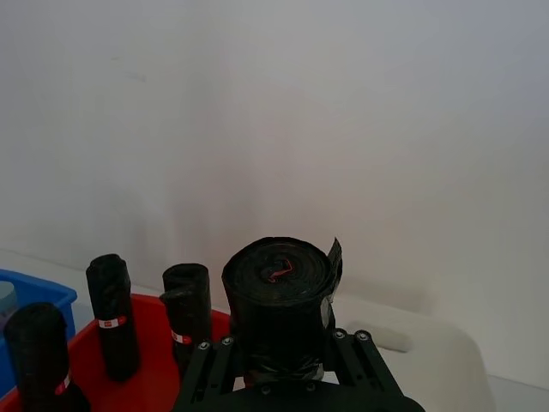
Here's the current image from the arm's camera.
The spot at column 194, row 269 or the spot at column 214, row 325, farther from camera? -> The spot at column 214, row 325
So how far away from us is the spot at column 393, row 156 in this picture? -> 15.6 inches
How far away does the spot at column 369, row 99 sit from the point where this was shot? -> 15.1 inches
